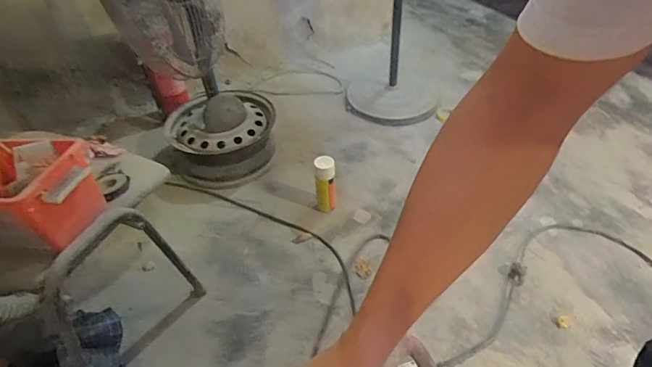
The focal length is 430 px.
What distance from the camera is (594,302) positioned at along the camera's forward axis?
119.2 cm

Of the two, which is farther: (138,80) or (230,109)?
(138,80)

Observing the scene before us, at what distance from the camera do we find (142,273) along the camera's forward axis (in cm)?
127.2

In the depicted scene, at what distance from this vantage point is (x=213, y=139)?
1.509m

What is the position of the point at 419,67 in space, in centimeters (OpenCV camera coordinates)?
(43.8, -54.7, 201.3)

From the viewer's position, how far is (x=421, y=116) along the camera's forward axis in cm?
187.6

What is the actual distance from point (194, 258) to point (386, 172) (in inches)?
28.51

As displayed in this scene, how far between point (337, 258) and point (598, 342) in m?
0.725

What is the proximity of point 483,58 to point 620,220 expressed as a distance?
1.116 meters

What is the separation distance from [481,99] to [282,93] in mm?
1779

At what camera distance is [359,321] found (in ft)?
1.171

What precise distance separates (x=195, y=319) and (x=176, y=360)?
120 millimetres

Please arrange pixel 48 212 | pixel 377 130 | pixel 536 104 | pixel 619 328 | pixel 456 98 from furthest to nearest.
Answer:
pixel 456 98
pixel 377 130
pixel 619 328
pixel 48 212
pixel 536 104

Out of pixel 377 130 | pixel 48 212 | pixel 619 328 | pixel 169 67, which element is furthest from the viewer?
pixel 377 130

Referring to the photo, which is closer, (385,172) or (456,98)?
(385,172)

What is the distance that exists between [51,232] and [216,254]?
587 mm

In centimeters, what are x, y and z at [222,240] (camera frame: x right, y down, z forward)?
(-33.0, 18.2, 136.5)

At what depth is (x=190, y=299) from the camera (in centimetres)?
121.6

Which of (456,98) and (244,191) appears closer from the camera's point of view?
(244,191)

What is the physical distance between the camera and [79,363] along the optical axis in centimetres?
91.1

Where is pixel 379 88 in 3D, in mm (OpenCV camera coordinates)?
(241, -431, 1936)

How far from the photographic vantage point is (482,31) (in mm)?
2553

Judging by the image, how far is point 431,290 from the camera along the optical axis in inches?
14.14
